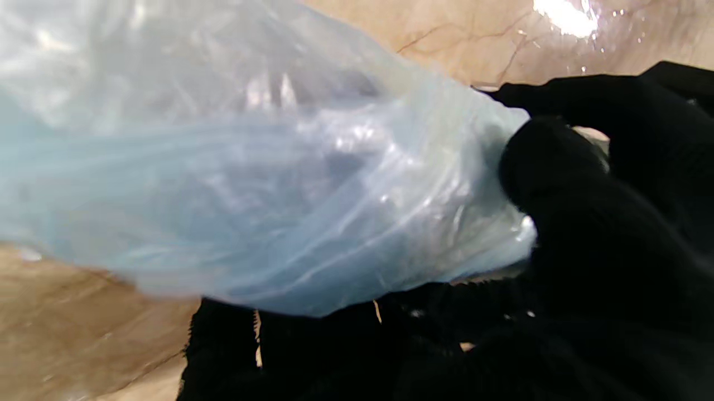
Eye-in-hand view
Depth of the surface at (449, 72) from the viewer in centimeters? ~16.3 cm
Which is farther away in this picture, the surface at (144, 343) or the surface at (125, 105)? the surface at (144, 343)
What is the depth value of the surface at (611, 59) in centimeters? ~24.6 cm
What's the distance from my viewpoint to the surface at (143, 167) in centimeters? ~8.2 cm
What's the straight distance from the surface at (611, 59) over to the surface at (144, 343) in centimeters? ~37.1 cm
